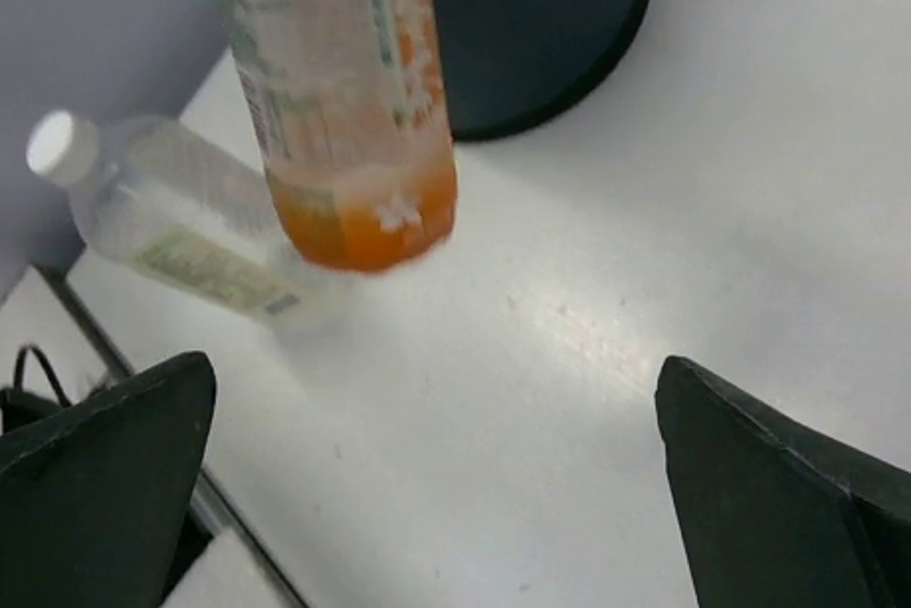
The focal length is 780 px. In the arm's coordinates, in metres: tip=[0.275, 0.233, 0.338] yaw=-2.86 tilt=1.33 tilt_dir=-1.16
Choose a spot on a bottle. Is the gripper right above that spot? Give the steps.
Bottle: pixel (163, 204)
Spot straight below the gripper: (739, 535)
Error right in the image ≈ -0.270 m
Error up in the image ≈ 0.179 m
Image right, in the arm's axes = (cos(yaw), sin(yaw)) = (cos(-2.86), sin(-2.86)) = (-0.961, -0.278)
Image up, in the arm's axes = (-sin(yaw), cos(yaw)) = (0.278, -0.961)
Move = error right × image right + error up × image up = -0.270 × (-0.961, -0.278) + 0.179 × (0.278, -0.961) = (0.309, -0.097) m
New position = tip + move = (0.275, 0.233) + (0.309, -0.097) = (0.584, 0.136) m
Length of the move = √(0.309² + (-0.097)²) = 0.324 m
Lined up (within 0.02 m)? 0.324 ≥ 0.02, so no
